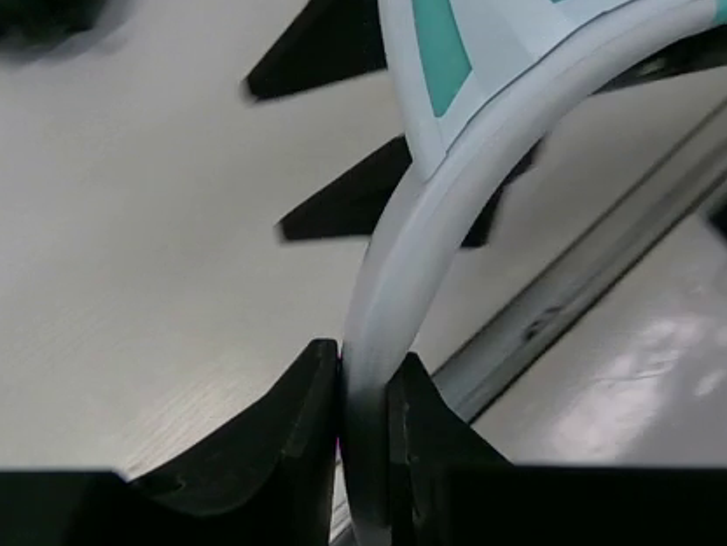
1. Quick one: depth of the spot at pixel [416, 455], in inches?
Depth: 3.4 inches.
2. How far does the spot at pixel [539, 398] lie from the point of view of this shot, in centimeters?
46.1 centimeters, roughly.
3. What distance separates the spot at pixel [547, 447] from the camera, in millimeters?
Maybe 454 millimeters.
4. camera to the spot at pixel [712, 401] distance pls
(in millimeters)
About 468 millimeters.
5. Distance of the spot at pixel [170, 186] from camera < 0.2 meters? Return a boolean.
false
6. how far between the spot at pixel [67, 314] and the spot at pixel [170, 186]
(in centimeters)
The distance is about 10.8 centimeters.
